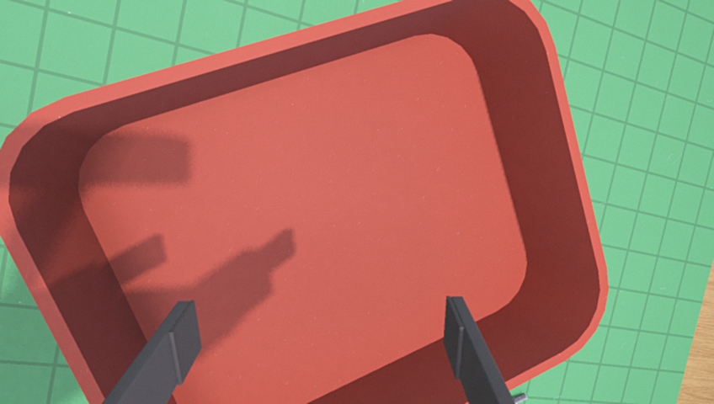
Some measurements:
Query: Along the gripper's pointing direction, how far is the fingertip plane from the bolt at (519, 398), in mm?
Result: 174 millimeters.
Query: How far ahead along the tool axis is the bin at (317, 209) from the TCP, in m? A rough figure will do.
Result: 0.17 meters.
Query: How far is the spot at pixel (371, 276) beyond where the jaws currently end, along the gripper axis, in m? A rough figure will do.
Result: 0.17 meters.
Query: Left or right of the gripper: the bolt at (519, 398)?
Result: Right.
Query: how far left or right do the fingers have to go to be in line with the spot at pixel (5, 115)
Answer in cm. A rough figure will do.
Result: Left 20 centimeters.
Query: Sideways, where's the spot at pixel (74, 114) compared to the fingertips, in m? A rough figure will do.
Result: Left 0.12 meters.
